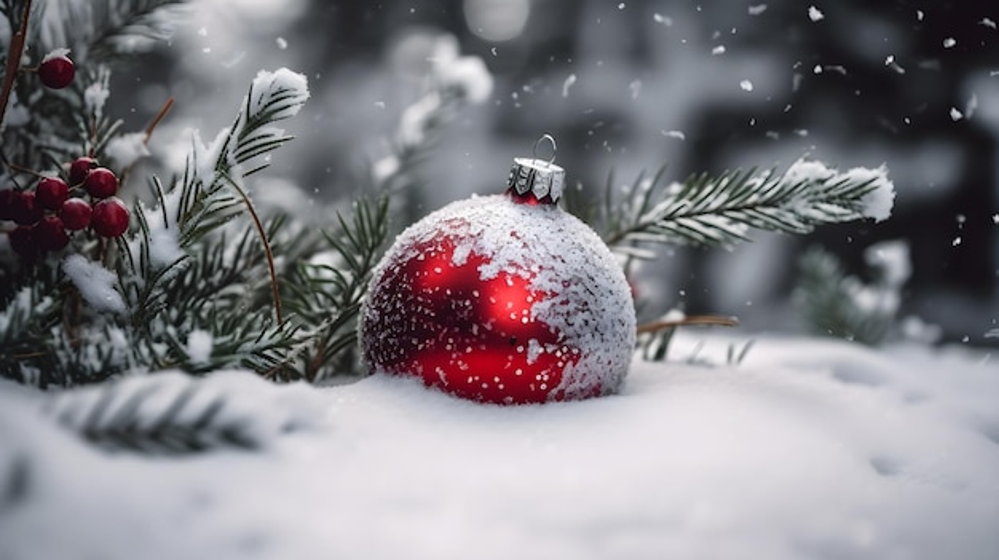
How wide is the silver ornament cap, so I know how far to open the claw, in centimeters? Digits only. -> 1.5
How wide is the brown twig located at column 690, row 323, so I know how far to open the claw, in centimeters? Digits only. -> 0.3
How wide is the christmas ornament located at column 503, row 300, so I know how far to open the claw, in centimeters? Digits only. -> 6.4
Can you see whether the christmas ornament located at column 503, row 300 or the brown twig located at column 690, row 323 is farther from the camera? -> brown twig
